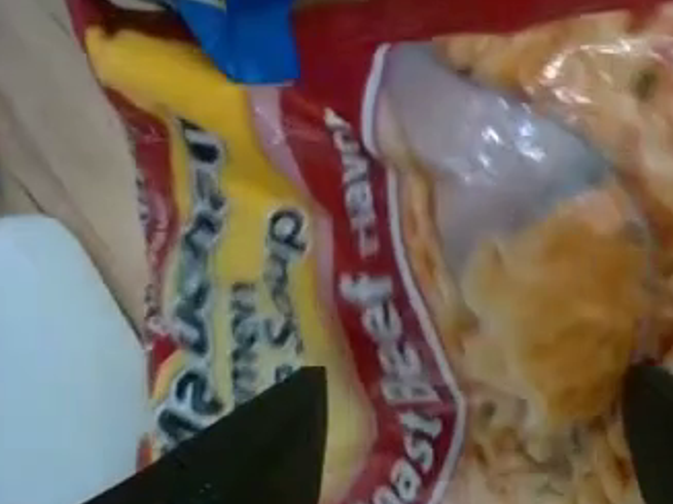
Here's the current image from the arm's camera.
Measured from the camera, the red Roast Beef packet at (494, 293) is ten centimetres away.
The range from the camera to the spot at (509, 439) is eleven centimetres.
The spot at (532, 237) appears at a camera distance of nine centimetres.
